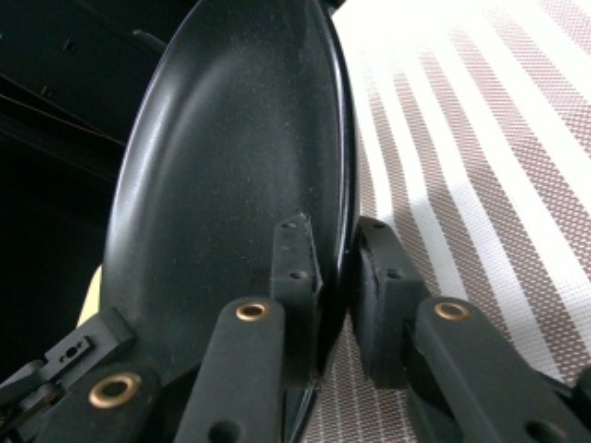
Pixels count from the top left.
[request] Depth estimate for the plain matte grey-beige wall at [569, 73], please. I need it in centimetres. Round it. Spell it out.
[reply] not in the image
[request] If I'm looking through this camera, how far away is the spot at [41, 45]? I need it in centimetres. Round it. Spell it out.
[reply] one hundred fifty-five centimetres
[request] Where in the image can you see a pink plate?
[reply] not in view
